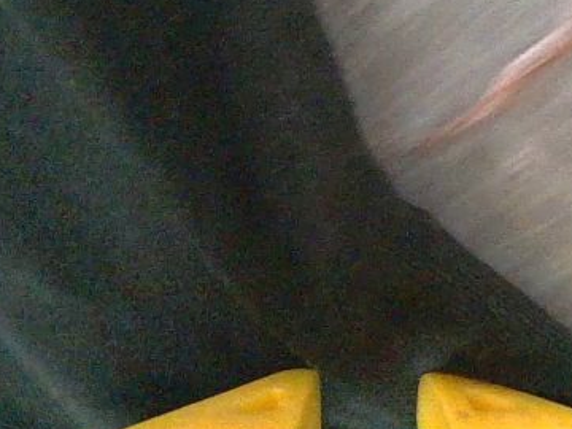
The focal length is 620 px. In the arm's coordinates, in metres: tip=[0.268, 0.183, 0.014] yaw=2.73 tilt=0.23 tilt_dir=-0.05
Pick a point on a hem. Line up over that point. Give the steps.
Hem: pixel (369, 328)
Spot straight below the gripper: (376, 396)
Offset right in the image ≈ -0.001 m
Offset up in the image ≈ 0.016 m
Image right, in the arm's axes = (cos(yaw), sin(yaw)) = (cos(2.73), sin(2.73)) = (-0.916, 0.400)
Image up, in the arm's axes = (-sin(yaw), cos(yaw)) = (-0.400, -0.916)
Move = offset right · image right + offset up · image up = -0.001 · (-0.916, 0.400) + 0.016 · (-0.400, -0.916) = (-0.005, -0.015) m
Target = tip + move = (0.268, 0.183) + (-0.005, -0.015) = (0.263, 0.168) m
Distance to move = √((-0.005)² + (-0.015)²) = 0.016 m
Lined up to begin with (within 0.02 m)? 0.016 < 0.02, so yes
